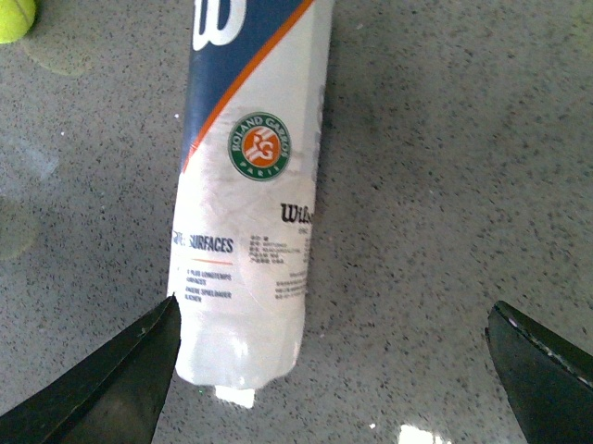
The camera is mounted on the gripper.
Estimate depth: the point at (507, 332). [cm] Just the number.
9
Please tell me the depth of the point at (6, 303) as seen from the camera. [cm] Just the number.
32
Tell me the distance from the viewpoint to the point at (86, 306). [cm] Just the number.
28
